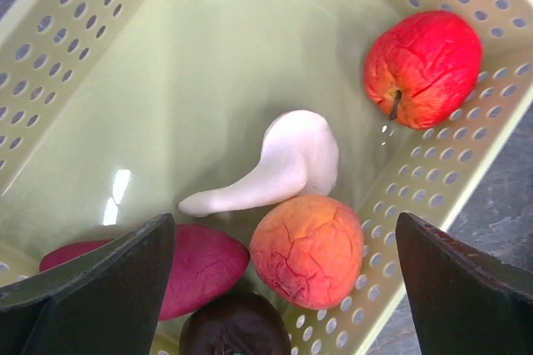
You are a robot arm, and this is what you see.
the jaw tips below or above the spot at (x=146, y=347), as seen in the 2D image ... above
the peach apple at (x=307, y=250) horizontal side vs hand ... right
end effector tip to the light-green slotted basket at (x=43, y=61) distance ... 13.5 cm
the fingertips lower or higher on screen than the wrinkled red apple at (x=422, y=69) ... lower
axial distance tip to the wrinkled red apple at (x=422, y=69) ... 9.1 cm
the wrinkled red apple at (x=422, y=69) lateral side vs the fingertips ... right
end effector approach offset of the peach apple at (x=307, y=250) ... 1.4 cm
